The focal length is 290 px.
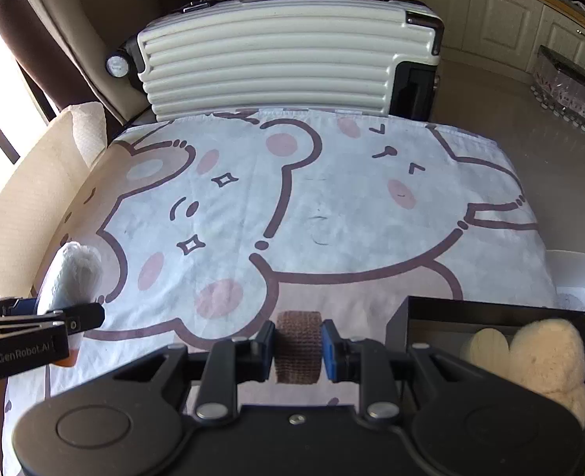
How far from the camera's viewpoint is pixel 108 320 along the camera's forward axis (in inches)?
10.53

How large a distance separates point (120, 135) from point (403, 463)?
60.5 centimetres

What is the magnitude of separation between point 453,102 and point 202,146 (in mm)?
768

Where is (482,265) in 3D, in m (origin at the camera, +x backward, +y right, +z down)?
(-0.257, 0.197, 0.025)

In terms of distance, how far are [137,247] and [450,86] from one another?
1.02m

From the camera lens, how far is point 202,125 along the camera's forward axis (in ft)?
1.39

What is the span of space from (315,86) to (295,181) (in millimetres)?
165

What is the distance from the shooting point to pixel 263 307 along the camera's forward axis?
0.26 m

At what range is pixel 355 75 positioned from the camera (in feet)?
1.18

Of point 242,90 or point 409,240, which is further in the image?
point 242,90

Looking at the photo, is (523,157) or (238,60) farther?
(523,157)

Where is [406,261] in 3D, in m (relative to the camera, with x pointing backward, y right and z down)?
(-0.269, 0.111, 0.022)

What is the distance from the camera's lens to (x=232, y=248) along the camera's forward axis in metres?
0.30

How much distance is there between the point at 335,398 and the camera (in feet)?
0.68

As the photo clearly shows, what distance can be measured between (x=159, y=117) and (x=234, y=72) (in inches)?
6.91

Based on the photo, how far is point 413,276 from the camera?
260 mm

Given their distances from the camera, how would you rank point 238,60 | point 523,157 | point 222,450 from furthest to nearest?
point 523,157 > point 238,60 > point 222,450

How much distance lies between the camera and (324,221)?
30.5cm

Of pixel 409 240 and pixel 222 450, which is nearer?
pixel 222 450

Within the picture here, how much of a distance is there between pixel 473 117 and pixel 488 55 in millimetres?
541

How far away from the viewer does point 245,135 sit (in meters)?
0.40

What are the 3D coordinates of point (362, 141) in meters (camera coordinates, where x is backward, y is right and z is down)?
(-0.369, 0.092, -0.130)

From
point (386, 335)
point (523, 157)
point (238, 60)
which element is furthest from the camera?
point (523, 157)
